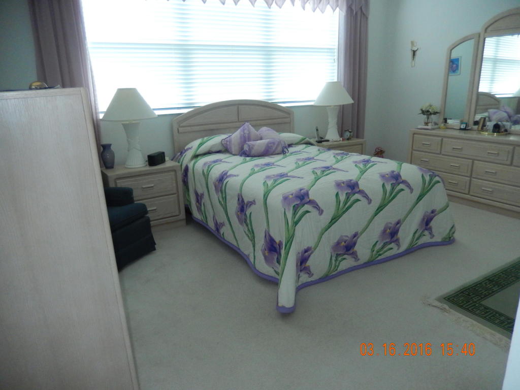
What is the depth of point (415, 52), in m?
5.124
